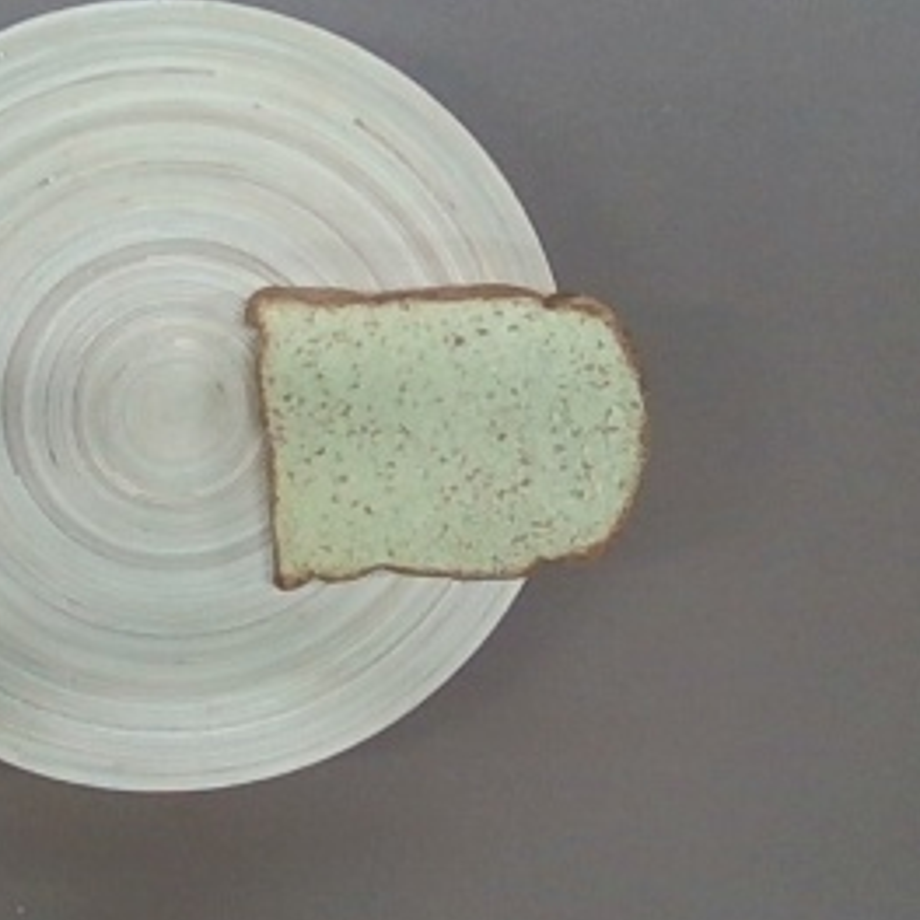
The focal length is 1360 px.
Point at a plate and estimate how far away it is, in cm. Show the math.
Location: (5, 404)
Opposite edges: (107, 783), (189, 1)
Apparent size = √((189 − 107)² + (783 − 1)²) = 786 px
Actual size ≈ 29.9 cm
Distance from the camera = focal length × actual size / apparent size = 1360 × 29.9 / 786 = 51.7 cm
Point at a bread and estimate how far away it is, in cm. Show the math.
Location: (456, 432)
Opposite edges: (268, 439), (646, 425)
Apparent size = √((646 − 268)² + (439 − 425)²) = 378 px
Actual size ≈ 13.9 cm
Distance from the camera = focal length × actual size / apparent size = 1360 × 13.9 / 378 = 50.0 cm
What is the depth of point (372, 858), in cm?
61.0
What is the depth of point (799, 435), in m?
0.567
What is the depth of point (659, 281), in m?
0.541
